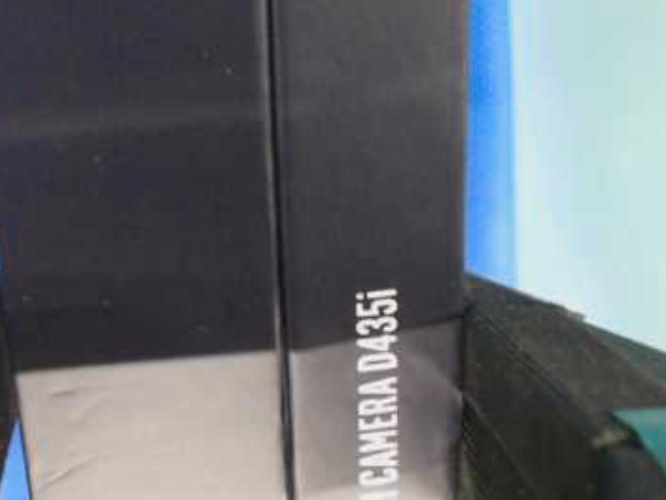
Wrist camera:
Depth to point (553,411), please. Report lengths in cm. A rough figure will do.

12 cm

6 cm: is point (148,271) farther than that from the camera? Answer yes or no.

yes

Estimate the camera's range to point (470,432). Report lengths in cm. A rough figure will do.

15 cm

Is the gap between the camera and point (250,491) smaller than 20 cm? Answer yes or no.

yes

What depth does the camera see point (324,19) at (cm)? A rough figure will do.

13 cm

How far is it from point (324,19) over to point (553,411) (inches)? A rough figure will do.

2 in

